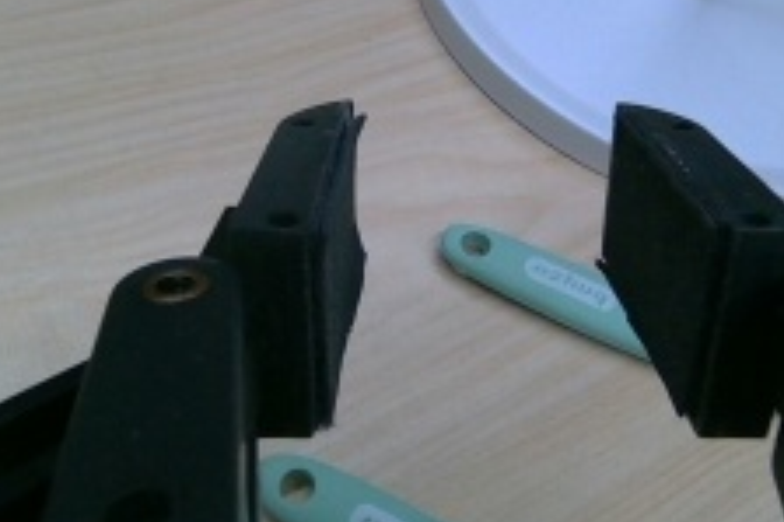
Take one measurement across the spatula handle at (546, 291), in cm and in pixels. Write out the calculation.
Real span ≈ 1.5 cm
Opposite edges: (536, 313), (563, 259)
Apparent span = sqrt((563 - 536)^2 + (313 - 259)^2) = 60 px
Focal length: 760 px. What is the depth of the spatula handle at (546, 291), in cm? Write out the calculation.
Depth = focal length * real span / apparent span = 760 * 1.5 / 60 = 19.0 cm
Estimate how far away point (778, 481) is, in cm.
7.7
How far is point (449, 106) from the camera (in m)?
0.238
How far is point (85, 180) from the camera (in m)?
0.194
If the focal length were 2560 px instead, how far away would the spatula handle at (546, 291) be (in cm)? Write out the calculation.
Depth = focal length * real span / apparent span = 2560 * 1.5 / 60 = 64.0 cm
